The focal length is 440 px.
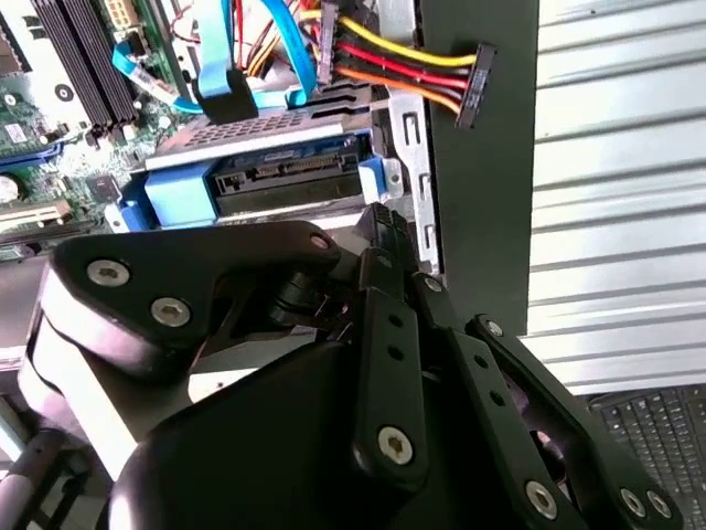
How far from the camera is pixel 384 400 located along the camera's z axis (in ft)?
0.235

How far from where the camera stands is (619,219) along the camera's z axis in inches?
14.38

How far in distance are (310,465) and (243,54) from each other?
0.785 feet

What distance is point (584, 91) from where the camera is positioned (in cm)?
31.0

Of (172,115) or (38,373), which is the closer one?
(38,373)

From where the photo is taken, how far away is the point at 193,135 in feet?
0.721

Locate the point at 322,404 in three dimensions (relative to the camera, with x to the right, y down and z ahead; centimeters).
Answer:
(-0.5, 2.4, 7.5)

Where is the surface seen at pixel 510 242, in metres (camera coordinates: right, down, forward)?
(0.064, -0.008, 0.177)

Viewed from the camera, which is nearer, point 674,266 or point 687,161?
point 687,161

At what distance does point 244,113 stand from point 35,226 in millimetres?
328

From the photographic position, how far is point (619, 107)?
1.035ft

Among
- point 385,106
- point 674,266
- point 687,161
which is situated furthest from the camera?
point 674,266

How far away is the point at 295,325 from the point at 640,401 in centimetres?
63.6

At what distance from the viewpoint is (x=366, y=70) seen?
0.460ft

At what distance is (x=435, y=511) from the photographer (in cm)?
6.6

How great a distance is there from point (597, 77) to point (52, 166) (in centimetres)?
40.9

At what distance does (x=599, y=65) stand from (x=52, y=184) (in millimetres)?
419

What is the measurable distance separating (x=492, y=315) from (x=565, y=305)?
0.261 metres

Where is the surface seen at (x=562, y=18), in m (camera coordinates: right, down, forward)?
(0.139, -0.161, 0.285)

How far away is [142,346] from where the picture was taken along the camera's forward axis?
0.066 m

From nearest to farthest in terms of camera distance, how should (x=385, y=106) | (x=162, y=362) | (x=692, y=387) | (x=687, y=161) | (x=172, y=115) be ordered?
(x=162, y=362), (x=385, y=106), (x=172, y=115), (x=687, y=161), (x=692, y=387)

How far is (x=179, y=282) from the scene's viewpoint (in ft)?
0.258

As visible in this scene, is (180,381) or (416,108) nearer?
(180,381)
